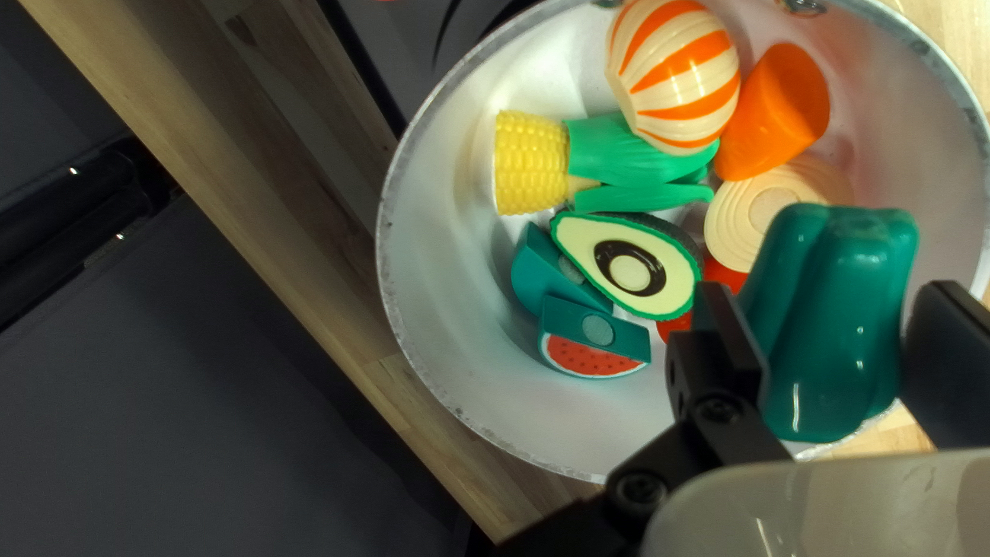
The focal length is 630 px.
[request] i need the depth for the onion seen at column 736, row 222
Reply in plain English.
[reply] Maybe 240 mm.
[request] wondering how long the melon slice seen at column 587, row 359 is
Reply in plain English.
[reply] About 50 mm.
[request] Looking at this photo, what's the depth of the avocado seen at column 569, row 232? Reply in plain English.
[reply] It's about 248 mm away.
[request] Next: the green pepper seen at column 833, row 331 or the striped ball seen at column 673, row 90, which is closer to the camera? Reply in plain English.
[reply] Going with the green pepper.
